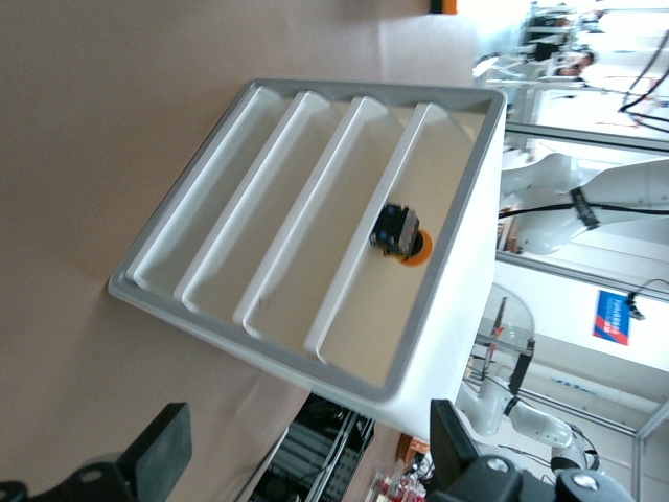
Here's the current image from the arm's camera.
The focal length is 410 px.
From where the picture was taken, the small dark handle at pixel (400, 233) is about 0.322 metres away.
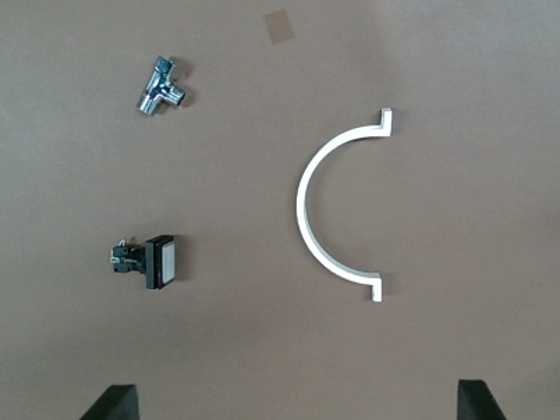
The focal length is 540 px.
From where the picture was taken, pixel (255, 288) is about 0.589 metres away.
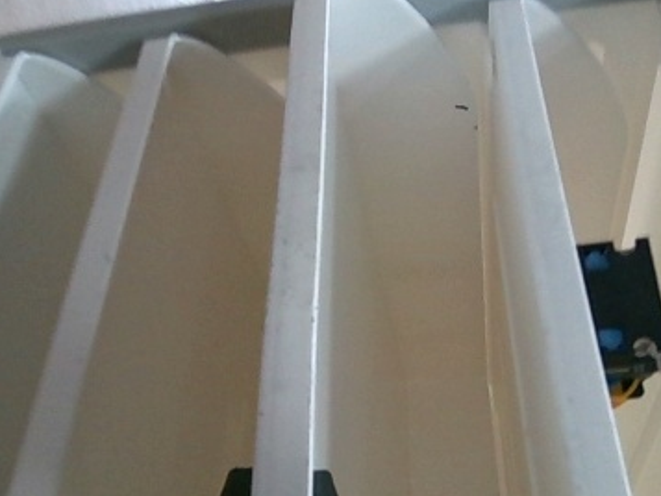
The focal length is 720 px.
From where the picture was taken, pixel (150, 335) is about 0.229 metres away.
